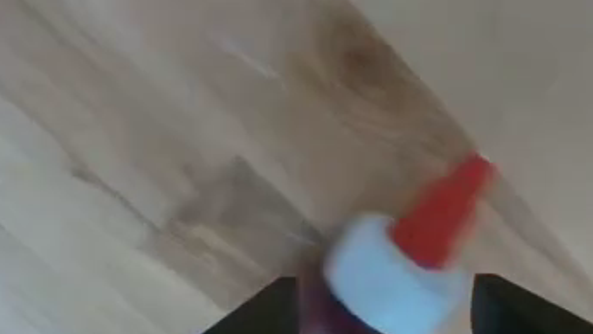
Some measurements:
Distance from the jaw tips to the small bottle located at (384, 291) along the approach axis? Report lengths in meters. ~0.012 meters
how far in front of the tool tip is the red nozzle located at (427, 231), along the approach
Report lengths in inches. ~0.8 inches
